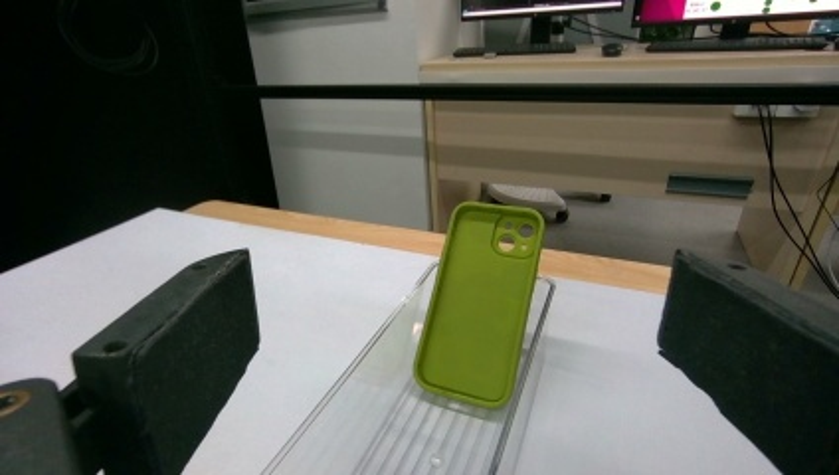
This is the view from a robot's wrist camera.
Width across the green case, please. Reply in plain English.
Probably around 7.4 cm.
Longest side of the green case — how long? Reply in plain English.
15.2 cm, roughly.
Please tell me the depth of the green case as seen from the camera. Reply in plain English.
I'd estimate 32.8 cm.
